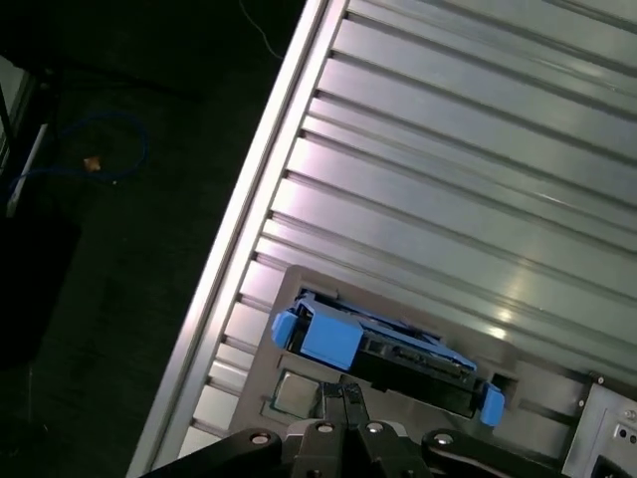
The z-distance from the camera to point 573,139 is 355 mm.
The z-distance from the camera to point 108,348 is 1159 mm.
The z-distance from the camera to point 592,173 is 353 mm.
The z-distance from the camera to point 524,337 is 349 mm.
